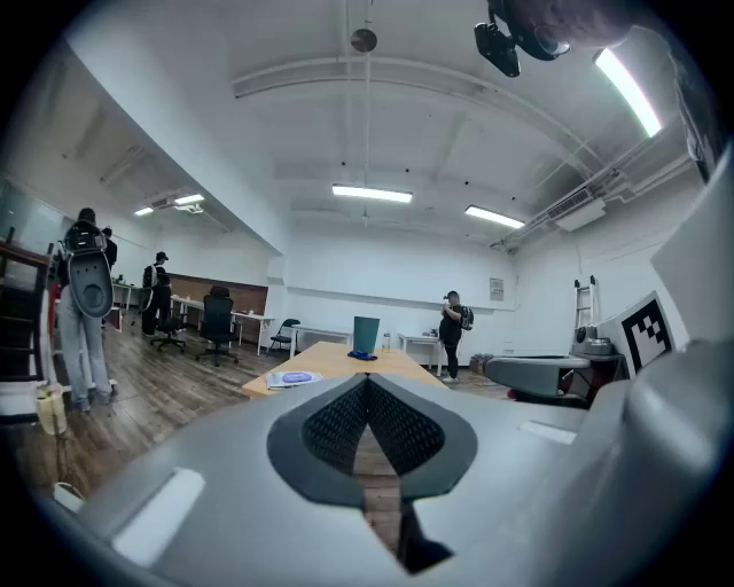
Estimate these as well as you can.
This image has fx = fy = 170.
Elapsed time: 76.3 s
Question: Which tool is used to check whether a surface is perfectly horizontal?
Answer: A spirit level

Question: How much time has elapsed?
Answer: The elapsed time is 76.3 seconds.

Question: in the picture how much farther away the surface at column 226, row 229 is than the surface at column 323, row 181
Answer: approximately 0.91 m

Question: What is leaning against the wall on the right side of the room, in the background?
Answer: It looks like a ladder standing against the wall.

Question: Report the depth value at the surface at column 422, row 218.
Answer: approximately 3.62 m

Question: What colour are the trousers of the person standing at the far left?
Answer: Light grey

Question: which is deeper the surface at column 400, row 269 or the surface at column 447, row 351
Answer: the surface at column 400, row 269

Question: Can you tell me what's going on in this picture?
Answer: A wide fisheye view past a gripper's dark jaws shows a wooden table in a white-walled room, with several people standing around near desks and office chairs.

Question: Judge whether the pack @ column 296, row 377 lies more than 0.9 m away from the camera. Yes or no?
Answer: no

